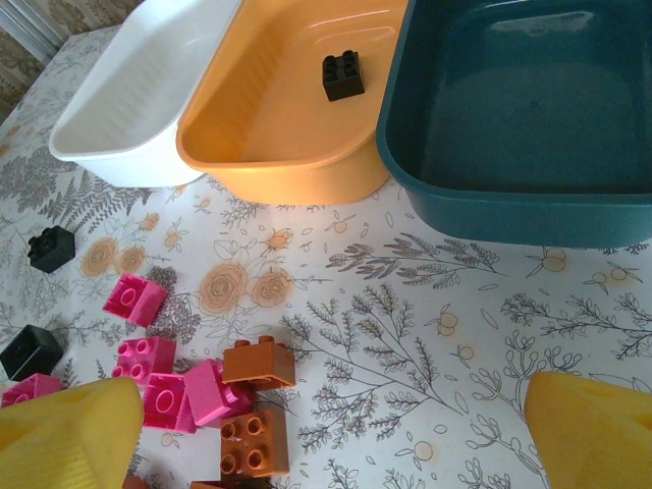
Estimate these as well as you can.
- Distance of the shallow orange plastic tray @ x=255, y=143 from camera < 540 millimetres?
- Yep
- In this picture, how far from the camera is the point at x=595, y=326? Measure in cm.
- Roughly 19.9 centimetres
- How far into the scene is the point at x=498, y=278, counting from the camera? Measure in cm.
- Roughly 22.7 centimetres
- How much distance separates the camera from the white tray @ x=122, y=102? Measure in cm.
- Roughly 42.8 centimetres
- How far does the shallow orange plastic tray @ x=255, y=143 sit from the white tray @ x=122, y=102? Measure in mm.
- Roughly 187 millimetres
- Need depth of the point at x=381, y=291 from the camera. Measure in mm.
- Roughly 248 millimetres
